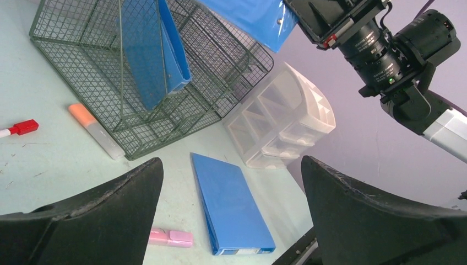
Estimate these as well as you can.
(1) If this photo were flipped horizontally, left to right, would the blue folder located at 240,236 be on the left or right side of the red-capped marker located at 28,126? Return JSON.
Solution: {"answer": "left"}
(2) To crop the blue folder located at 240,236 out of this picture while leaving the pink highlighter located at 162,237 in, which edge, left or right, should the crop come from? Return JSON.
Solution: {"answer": "right"}
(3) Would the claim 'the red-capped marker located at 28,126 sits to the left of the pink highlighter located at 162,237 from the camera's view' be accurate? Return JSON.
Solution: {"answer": "yes"}
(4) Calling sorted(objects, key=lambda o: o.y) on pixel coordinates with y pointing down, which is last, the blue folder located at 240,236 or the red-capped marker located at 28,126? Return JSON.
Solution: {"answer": "the blue folder"}
